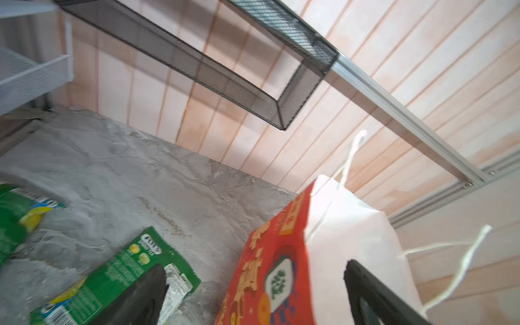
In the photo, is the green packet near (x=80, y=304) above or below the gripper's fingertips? The green packet near (x=80, y=304) appears below the gripper's fingertips in the photo.
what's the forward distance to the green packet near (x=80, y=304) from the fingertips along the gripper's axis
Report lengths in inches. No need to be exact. Something like 3 inches.
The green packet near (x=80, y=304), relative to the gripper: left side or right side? Left.
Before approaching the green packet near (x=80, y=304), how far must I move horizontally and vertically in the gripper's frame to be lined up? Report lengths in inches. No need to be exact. It's 9 inches to the left and 6 inches down in the gripper's frame.
